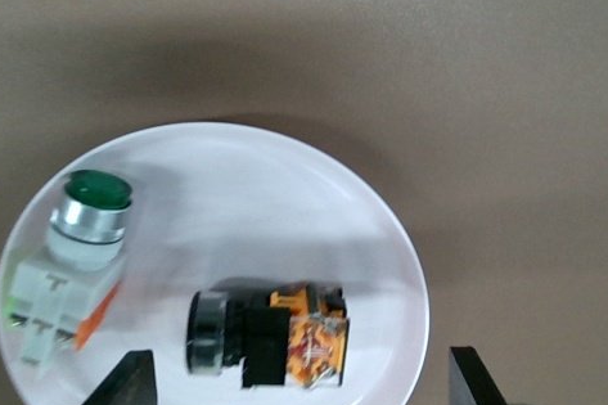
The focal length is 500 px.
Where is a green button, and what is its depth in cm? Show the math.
Position in the image: (98, 189)
Endpoints: (70, 181), (129, 198)
Apparent span = √((129 - 70)² + (198 - 181)²) = 61 px
True span ≈ 2.2 cm
Depth = focal length · true span / apparent span = 500 · 2.2 / 61 = 18.0 cm
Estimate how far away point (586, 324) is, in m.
0.244
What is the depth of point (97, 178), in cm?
19.5
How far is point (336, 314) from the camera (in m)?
0.214
